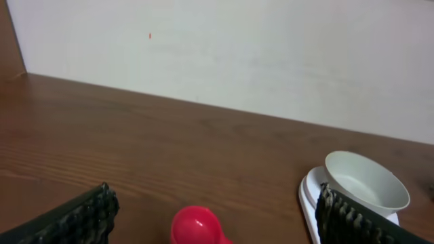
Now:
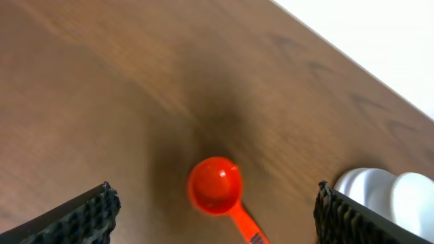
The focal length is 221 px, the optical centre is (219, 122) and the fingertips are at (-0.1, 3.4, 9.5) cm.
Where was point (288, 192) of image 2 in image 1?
[262, 216]
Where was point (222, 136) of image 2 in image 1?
[188, 198]
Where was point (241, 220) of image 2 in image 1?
out of view
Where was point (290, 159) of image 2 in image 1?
[253, 193]
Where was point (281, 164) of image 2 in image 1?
[247, 199]
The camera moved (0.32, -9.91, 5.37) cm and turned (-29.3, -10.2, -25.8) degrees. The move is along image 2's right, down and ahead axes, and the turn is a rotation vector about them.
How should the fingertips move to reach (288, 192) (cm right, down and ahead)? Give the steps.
Same point in image 1: (262, 216)
Lens distortion: small
Without the rotation = (262, 216) rotated by (29.3, 10.2, 25.8) degrees = (279, 120)
Shift in y = 120 - 192 = -72 px
Pixels from centre = 120 - 122 = -2 px
Depth = (focal length * move down - pixels from centre * move ahead) / shift = (221 * (-9.91) - (-2) * 5.37) / (-72) = (-2190.11 - (-10.74)) / (-72) = -2179.37 / (-72) = 30.3 cm
Right of the camera ≈ 9.6 cm
Down from the camera ≈ 9.7 cm
Offset = (right, down, depth) - fingertips = (9.6, 9.7, 30.3) - (-0.1, 3.4, 9.5) = (9.7, 6.3, 20.8) cm
Would closing now pinch that exact spot? no
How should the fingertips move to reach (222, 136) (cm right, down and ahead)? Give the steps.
Same point in image 1: (188, 198)
Lens distortion: small
Without the rotation = (188, 198) rotated by (29.3, 10.2, 25.8) degrees = (224, 74)
Shift in y = 74 - 136 = -62 px
Pixels from centre = 74 - 122 = -48 px
Depth = (focal length * move down - pixels from centre * move ahead) / shift = (221 * (-9.91) - (-48) * 5.37) / (-62) = (-2190.11 - (-257.76)) / (-62) = -1932.35 / (-62) = 31.2 cm
Right of the camera = (x - centre x) * depth / focal length = (222 - 219) * 31.2 / 221 = 0.4 cm
Down from the camera = (y - centre y) * depth / focal length = (136 - 122) * 31.2 / 221 = 2.0 cm
Offset = (right, down, depth) - fingertips = (0.4, 2.0, 31.2) - (-0.1, 3.4, 9.5) = (0.5, -1.4, 21.7) cm
Would closing now pinch that exact spot? no
